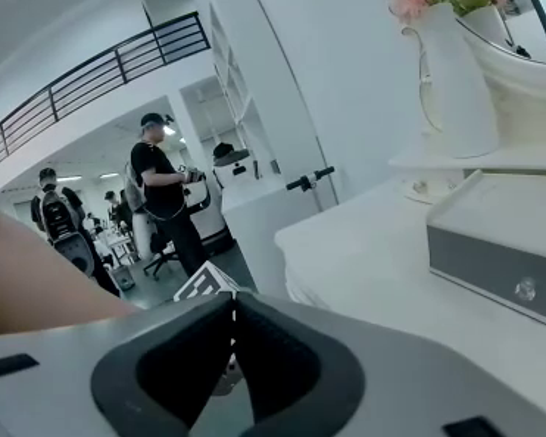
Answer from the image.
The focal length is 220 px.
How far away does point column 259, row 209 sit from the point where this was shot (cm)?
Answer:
116.0 cm
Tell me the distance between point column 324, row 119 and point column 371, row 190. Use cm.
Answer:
51.0 cm
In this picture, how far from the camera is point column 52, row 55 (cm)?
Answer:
209.6 cm
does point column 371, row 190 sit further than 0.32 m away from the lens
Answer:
Yes
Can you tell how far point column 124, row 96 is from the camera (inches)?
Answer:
104.9 in
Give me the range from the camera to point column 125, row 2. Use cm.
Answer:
223.3 cm
